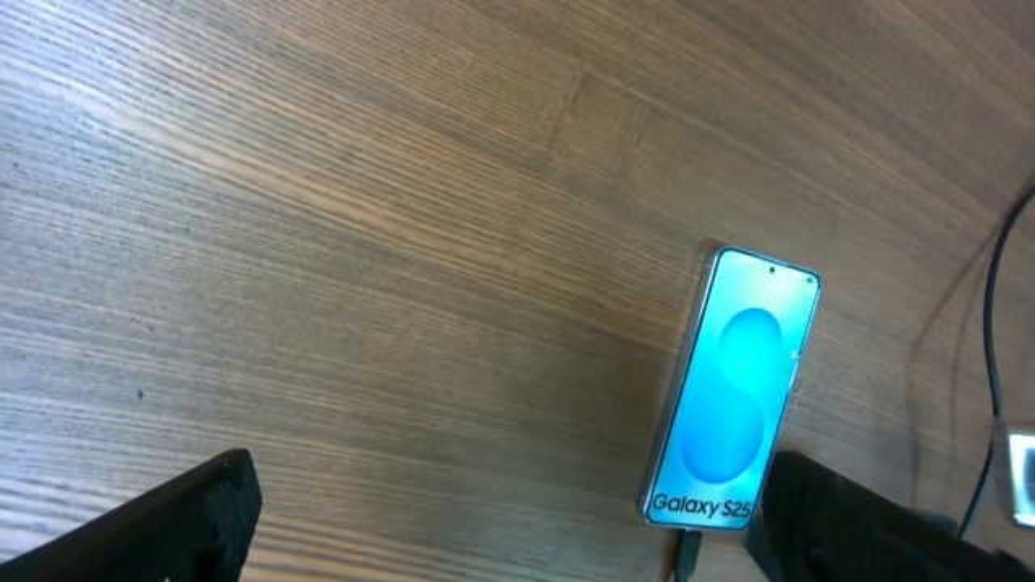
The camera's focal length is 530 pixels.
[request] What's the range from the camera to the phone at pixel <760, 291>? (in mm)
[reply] 266 mm
